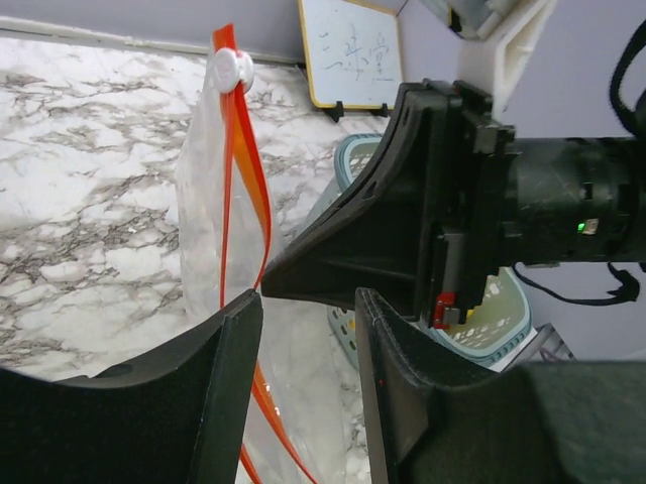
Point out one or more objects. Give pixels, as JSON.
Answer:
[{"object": "orange zipper", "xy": [257, 188]}]

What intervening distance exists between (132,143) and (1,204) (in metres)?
0.168

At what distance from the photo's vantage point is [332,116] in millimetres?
776

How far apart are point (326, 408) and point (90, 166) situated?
1.318ft

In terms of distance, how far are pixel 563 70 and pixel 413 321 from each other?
0.734 meters

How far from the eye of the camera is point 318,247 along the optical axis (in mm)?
188

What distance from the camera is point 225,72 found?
6.25 inches

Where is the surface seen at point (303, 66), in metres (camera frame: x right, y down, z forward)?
(-0.050, -0.386, 0.838)

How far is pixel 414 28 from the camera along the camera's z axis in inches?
34.89

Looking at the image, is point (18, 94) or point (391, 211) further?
point (18, 94)

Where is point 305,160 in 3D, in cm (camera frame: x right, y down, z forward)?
(-3.7, -14.9, 68.0)

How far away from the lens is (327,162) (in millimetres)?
710

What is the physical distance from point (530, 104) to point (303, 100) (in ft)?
1.435

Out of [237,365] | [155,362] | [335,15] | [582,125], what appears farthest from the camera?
[335,15]

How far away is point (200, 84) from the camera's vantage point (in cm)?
64.1

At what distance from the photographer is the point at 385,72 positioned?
87.5 centimetres

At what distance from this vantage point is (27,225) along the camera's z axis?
397mm

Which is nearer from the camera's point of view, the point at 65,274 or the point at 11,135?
the point at 65,274
